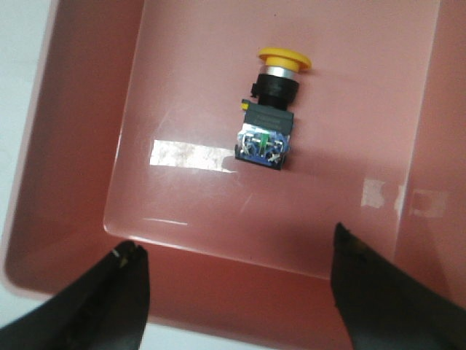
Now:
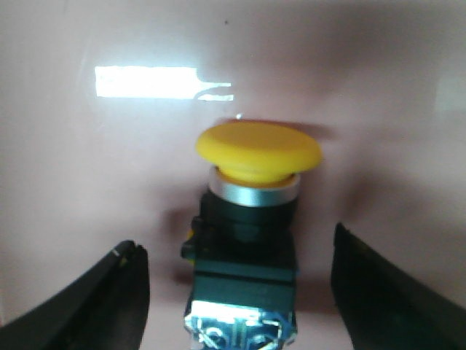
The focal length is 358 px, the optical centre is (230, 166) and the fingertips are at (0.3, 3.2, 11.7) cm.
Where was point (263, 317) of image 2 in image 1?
[275, 138]
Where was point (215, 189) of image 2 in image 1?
[262, 71]
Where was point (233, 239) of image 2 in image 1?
[267, 95]
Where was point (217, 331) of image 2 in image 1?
[252, 145]
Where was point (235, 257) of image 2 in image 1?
[266, 105]
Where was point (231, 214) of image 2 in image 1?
[268, 80]
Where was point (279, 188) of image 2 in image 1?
[292, 71]
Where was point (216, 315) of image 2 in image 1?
[253, 134]
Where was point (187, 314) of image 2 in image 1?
[239, 132]
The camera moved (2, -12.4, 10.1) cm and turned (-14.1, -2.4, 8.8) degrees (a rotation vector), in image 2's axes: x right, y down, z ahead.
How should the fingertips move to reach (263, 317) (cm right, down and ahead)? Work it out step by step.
Same point in image 1: (275, 138)
Lens distortion: small
With the camera's turn undone = (275, 138) rotated by (14.1, 2.4, -8.8) degrees = (281, 37)
Disparity in y = 37 - 317 = -280 px
Pixels from centre = 37 - 166 = -129 px
Depth = (focal length · move down - pixels from centre · move ahead) / disparity = (358 · (-12.4) - (-129) · 10.1) / (-280) = (-4439.2 - (-1302.9)) / (-280) = -3136.3 / (-280) = 11.2 cm
Right of the camera = (x - centre x) · depth / focal length = (263 - 230) · 11.2 / 358 = 1.0 cm
Down from the camera = (y - centre y) · depth / focal length = (317 - 166) · 11.2 / 358 = 4.7 cm
Offset = (right, down, depth) - fingertips = (1.0, 4.7, 11.2) - (0.3, 3.2, 11.7) = (0.7, 1.5, -0.5) cm
Is that point where the fingertips would close? maybe
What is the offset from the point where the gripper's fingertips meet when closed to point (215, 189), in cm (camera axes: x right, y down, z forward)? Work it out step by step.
Same point in image 1: (262, 71)
Lens distortion: small
With the camera's turn undone = (262, 71) rotated by (14.1, 2.4, -8.8) degrees = (258, -38)
Disparity in y = -38 - 189 = -227 px
Pixels from centre = -38 - 166 = -204 px
Depth = (focal length · move down - pixels from centre · move ahead) / disparity = (358 · (-12.4) - (-204) · 10.1) / (-227) = (-4439.2 - (-2060.4)) / (-227) = -2378.8 / (-227) = 10.5 cm
Right of the camera = (x - centre x) · depth / focal length = (215 - 230) · 10.5 / 358 = -0.4 cm
Down from the camera = (y - centre y) · depth / focal length = (189 - 166) · 10.5 / 358 = 0.7 cm
Offset = (right, down, depth) - fingertips = (-0.4, 0.7, 10.5) - (0.3, 3.2, 11.7) = (-0.7, -2.5, -1.2) cm
Is that point where the fingertips would close? no
